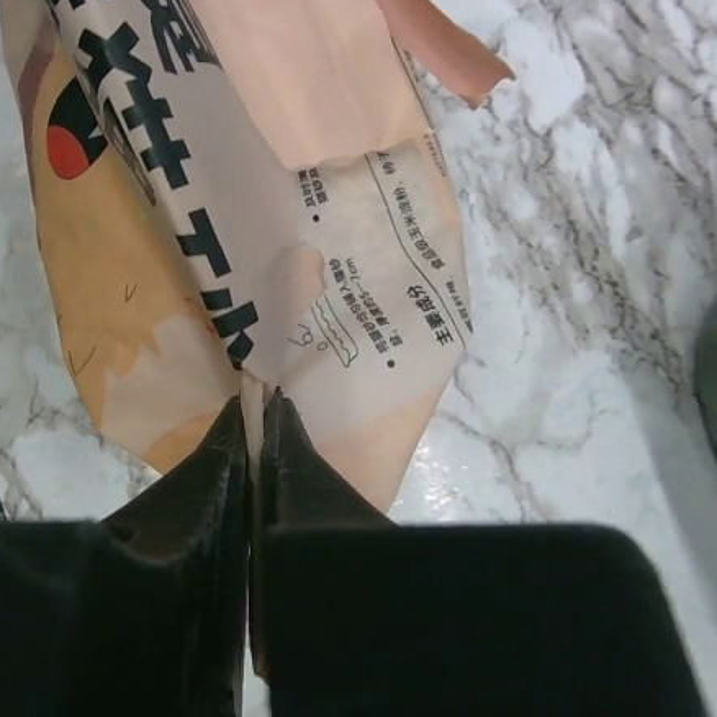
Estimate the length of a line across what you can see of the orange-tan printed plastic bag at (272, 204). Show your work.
True size ≈ 11.0 cm
Edges: (42, 247), (444, 173)
Size in the image = √((444 − 42)² + (247 − 173)²) = 409 px
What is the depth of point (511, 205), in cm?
25.5
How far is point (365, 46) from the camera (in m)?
0.168
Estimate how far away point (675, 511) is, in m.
0.259
